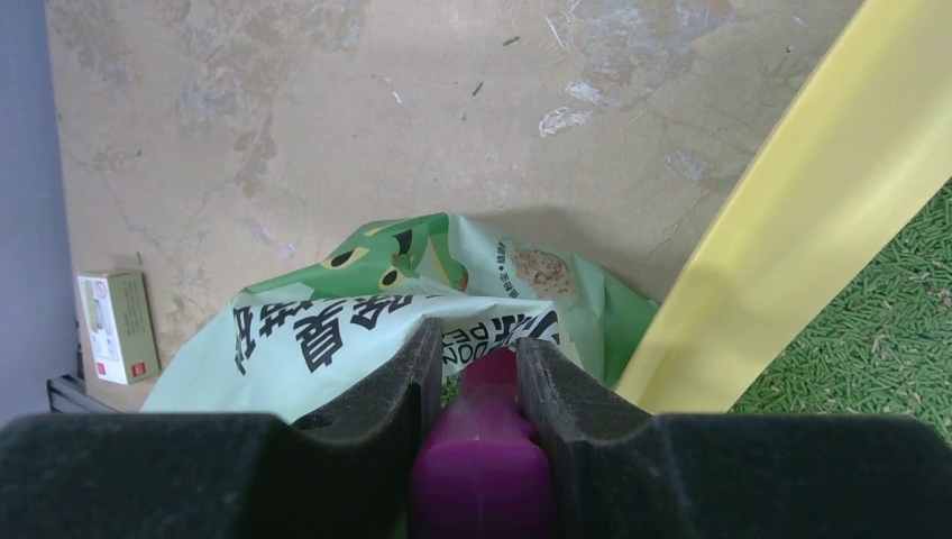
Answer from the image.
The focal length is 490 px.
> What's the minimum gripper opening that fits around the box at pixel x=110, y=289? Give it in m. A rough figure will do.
Roughly 0.06 meters
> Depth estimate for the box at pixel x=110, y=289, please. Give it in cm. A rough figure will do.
Roughly 47 centimeters
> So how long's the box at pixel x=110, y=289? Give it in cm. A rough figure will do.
Roughly 11 centimeters
